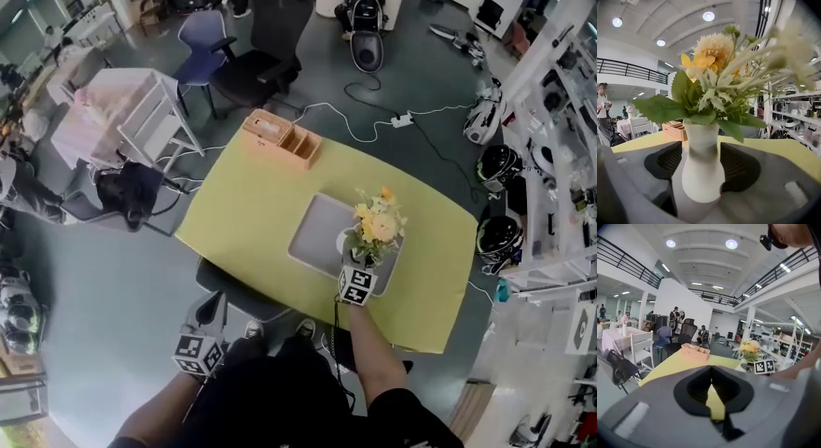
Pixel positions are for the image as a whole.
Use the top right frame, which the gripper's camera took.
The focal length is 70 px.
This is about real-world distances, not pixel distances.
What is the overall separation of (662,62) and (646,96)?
3233mm

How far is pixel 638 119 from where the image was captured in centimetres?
67.6

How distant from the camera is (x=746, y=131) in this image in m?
2.231

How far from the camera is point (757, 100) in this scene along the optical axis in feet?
15.211

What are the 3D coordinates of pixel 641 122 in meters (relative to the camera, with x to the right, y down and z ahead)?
(-1.058, 0.181, 0.732)

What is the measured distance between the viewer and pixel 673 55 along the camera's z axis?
163.13 inches

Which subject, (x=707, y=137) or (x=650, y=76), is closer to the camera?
(x=707, y=137)

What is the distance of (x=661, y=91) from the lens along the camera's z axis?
3.971 m

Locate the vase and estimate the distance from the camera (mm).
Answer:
[702,140], 63 mm

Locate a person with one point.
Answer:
(600, 113)

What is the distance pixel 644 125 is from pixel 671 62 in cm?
592.8

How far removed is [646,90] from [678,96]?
5.391 m

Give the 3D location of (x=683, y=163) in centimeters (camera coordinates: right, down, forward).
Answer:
(-9.9, 21.7, 22.0)

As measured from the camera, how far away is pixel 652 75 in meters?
3.017

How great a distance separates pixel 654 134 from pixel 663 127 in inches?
4.98

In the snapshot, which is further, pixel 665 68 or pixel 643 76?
pixel 665 68

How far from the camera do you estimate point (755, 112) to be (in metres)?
4.802

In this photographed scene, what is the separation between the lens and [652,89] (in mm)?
3285

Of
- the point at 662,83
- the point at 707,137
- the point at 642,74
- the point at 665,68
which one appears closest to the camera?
the point at 707,137
